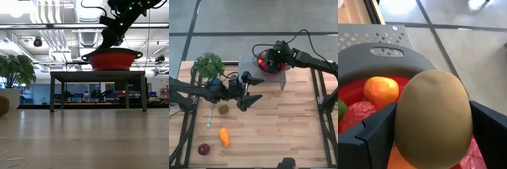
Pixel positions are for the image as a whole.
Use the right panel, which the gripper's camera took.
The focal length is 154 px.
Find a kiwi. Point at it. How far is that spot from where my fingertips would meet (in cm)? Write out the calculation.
Where the fingertips would meet: at (436, 109), depth ≈ 10.9 cm
Kiwi: at (433, 119), depth ≈ 8.1 cm
Ahead = object depth - fingertip depth = 8.1 - 10.9 = -2.8 cm
Right of the fingertips ≈ -0.4 cm
Down from the fingertips ≈ 0.0 cm
Straight-line distance = sqrt(ahead^2 + right^2 + down^2) = sqrt((-2.8)^2 + (-0.4)^2 + 0.0^2) = 2.8 cm
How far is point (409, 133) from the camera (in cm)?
8.4
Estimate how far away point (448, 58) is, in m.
1.77
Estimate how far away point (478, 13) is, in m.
2.59
